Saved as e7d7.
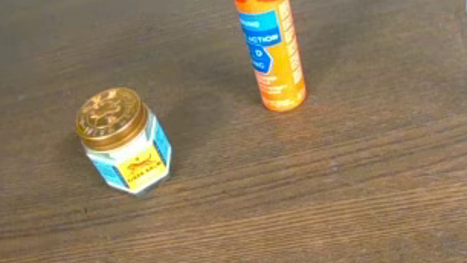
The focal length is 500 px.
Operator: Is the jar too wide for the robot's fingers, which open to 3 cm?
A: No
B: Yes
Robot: B: Yes
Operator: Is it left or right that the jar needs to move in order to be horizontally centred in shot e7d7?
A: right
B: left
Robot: A: right
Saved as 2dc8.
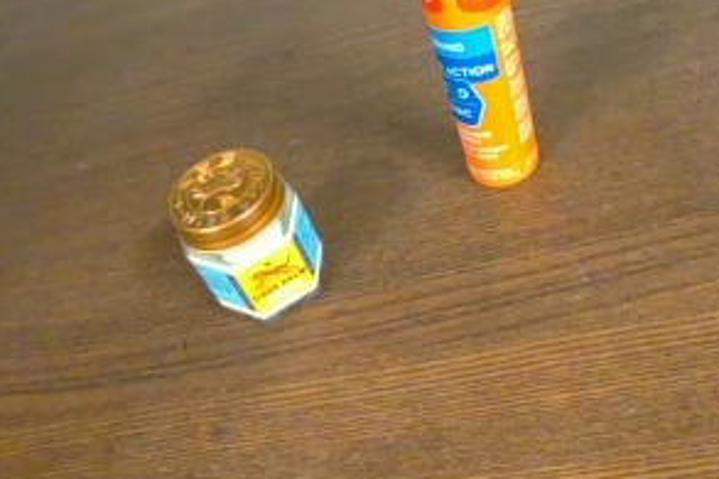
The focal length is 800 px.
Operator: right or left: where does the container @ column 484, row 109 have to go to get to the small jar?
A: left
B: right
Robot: A: left
